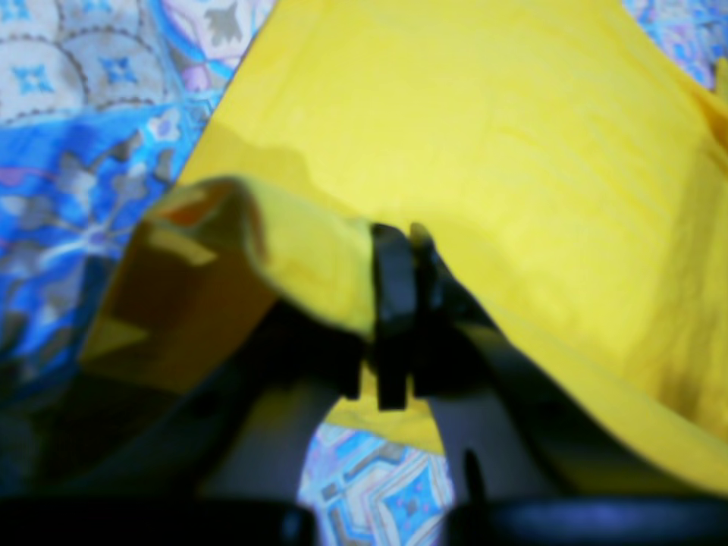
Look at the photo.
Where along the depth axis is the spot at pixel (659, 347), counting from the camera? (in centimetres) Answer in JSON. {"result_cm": 33.8}
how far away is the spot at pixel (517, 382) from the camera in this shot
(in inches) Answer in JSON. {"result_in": 2.6}
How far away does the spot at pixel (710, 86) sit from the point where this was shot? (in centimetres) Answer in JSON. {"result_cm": 43.0}
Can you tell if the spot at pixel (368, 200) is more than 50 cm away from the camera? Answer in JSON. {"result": false}
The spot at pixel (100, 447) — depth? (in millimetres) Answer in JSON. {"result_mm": 153}
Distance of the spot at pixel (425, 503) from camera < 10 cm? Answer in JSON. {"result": false}
